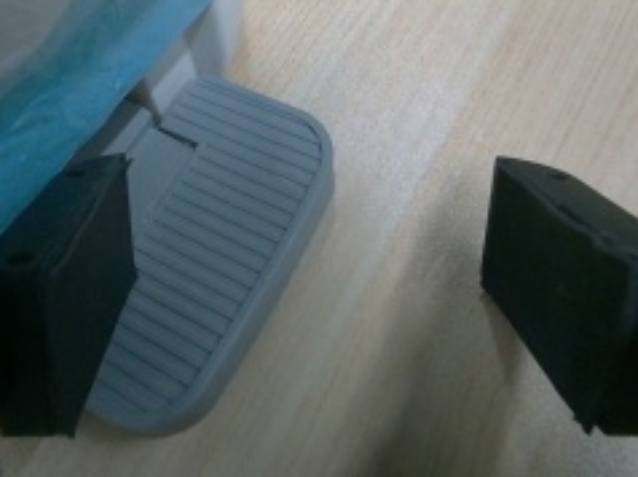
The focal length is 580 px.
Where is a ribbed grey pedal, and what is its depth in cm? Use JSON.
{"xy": [231, 164], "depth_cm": 12.0}
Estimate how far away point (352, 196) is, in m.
0.123
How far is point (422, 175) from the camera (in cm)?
12.4
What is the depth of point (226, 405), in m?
0.103
